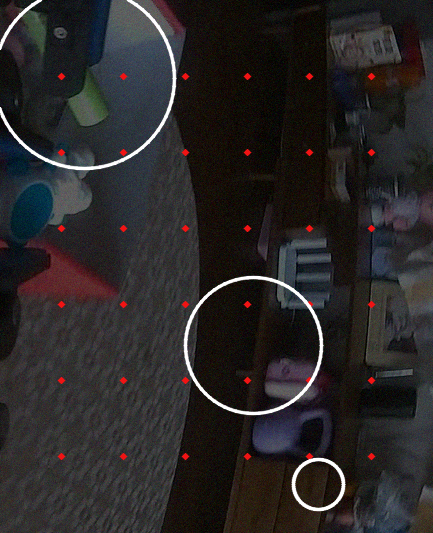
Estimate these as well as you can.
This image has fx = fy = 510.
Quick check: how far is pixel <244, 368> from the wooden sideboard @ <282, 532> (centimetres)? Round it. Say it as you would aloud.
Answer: Seventy-one centimetres.
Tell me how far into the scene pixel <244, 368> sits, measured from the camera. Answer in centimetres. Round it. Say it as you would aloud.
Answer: Two hundred three centimetres.
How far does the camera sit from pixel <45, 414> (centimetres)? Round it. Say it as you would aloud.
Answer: Forty-five centimetres.
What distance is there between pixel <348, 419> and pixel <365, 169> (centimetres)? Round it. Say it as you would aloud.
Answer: One hundred two centimetres.
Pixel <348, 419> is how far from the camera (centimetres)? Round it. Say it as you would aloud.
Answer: One hundred seventy centimetres.
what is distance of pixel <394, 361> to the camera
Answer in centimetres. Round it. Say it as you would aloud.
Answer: One hundred eighty-five centimetres.
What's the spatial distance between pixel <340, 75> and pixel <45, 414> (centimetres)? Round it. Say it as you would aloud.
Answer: Two hundred eleven centimetres.
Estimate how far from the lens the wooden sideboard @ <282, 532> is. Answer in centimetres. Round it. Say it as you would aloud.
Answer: One hundred fifty centimetres.
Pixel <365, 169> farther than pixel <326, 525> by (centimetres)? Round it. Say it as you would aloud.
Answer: Fifty-five centimetres.
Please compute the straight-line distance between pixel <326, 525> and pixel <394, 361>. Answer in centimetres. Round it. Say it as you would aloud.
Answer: Sixty-seven centimetres.
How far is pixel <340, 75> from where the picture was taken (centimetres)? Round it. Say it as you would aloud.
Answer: Two hundred sixteen centimetres.
